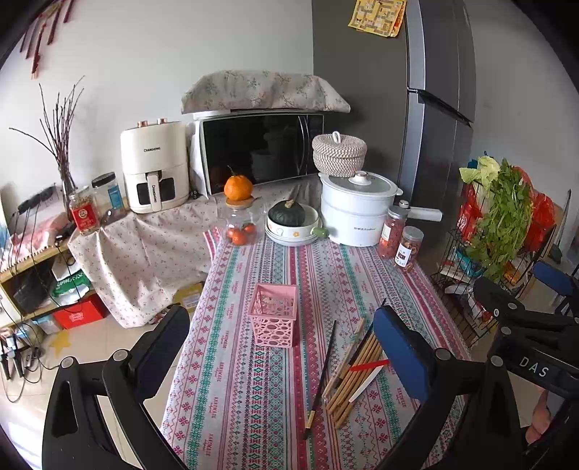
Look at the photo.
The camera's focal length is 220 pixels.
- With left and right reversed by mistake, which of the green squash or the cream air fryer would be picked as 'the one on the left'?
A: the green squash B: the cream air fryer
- A: the green squash
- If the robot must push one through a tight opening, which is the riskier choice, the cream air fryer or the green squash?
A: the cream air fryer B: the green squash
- A: the cream air fryer
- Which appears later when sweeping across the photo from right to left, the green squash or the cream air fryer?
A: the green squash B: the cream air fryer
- B: the cream air fryer
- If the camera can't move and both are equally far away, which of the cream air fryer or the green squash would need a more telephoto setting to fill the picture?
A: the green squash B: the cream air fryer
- A: the green squash
